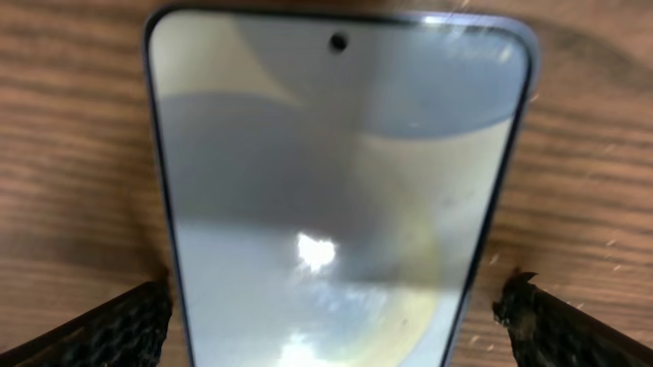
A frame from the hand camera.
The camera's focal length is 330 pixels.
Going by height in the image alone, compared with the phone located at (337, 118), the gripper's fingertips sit lower.
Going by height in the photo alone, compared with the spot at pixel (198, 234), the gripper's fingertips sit lower.
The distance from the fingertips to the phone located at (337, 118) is 5 centimetres.
